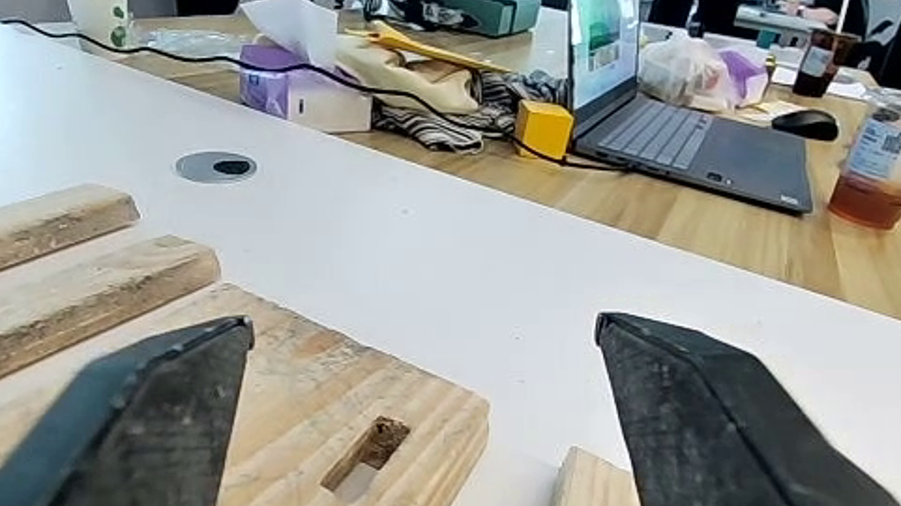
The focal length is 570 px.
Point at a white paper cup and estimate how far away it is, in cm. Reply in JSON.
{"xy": [98, 2], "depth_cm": 70.7}
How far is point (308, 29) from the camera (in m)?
0.555
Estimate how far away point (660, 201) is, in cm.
55.3
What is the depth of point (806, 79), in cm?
110.6
